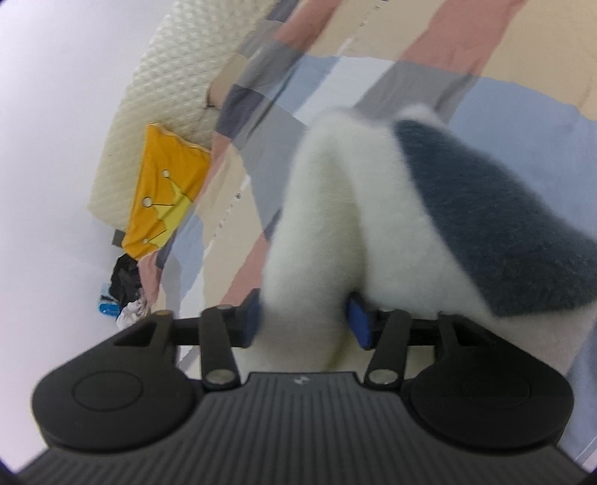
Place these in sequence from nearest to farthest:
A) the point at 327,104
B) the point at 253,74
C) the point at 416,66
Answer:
the point at 416,66, the point at 327,104, the point at 253,74

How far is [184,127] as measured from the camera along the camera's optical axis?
1.02 m

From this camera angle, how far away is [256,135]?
2.170ft

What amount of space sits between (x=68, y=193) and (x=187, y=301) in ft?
3.79

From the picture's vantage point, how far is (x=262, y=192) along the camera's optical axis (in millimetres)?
489

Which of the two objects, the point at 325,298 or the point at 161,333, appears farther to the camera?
the point at 325,298

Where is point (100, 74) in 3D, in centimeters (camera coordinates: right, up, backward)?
(-91.2, 69.6, -83.8)

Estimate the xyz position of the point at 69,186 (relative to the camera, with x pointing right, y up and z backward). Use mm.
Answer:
(-1263, 232, -1082)

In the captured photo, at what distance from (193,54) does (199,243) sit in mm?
751

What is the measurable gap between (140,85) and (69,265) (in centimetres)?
120.6

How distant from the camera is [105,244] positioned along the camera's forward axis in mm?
1336

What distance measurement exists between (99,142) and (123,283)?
2.475ft

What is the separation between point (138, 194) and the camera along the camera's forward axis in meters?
1.03

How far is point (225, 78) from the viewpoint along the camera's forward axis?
0.87 meters

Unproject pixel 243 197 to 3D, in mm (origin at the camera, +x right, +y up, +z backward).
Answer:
(-126, 66, -562)

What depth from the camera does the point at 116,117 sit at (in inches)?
36.31

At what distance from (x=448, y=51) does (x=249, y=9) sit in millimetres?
931

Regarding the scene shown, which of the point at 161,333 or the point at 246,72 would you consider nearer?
the point at 161,333

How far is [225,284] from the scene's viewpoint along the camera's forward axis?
48.5 cm

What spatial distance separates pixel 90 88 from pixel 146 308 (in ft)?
3.65

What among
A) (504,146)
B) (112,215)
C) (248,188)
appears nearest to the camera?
(504,146)

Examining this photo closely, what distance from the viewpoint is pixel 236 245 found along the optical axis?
499 millimetres

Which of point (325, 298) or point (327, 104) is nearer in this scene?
point (325, 298)
